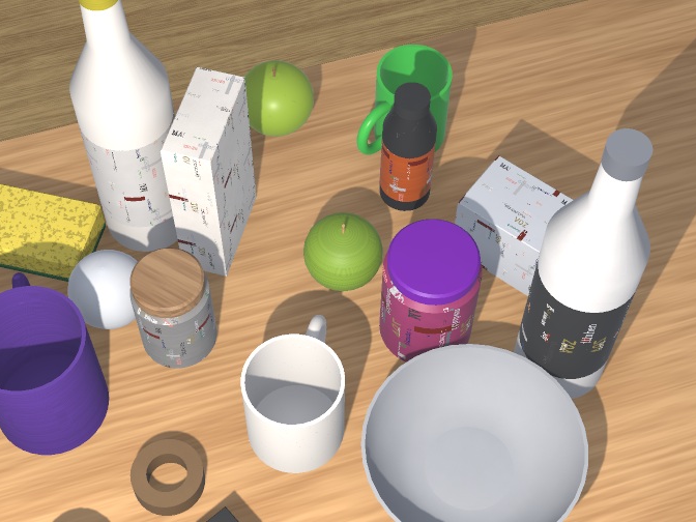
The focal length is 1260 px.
depth of the bowl at x=473, y=439 = 102 centimetres
the sponge at x=34, y=231 compared to the bottle at x=588, y=270, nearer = the bottle
farther target (point x=15, y=328, point x=677, y=5) = point x=677, y=5
depth to point x=272, y=427 = 94 centimetres
point x=365, y=212 vs point x=173, y=87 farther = point x=173, y=87
